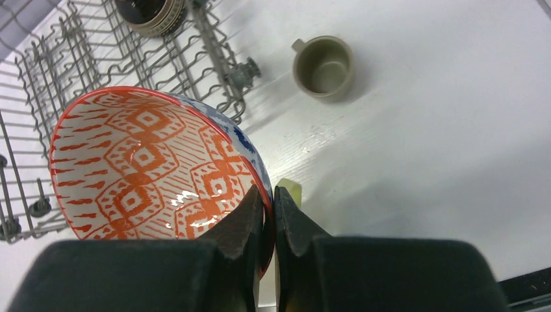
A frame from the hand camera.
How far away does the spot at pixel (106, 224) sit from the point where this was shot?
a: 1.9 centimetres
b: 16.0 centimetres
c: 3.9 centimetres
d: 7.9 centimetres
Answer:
b
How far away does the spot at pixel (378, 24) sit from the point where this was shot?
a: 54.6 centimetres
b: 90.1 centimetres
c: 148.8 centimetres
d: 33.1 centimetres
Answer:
d
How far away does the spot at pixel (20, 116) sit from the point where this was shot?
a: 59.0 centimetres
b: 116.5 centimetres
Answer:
a
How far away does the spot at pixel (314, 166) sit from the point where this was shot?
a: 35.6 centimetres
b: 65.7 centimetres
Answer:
a
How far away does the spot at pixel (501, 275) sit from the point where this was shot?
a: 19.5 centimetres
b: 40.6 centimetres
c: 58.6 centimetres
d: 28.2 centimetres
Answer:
d
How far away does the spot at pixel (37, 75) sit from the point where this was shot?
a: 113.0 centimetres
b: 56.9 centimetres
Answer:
b
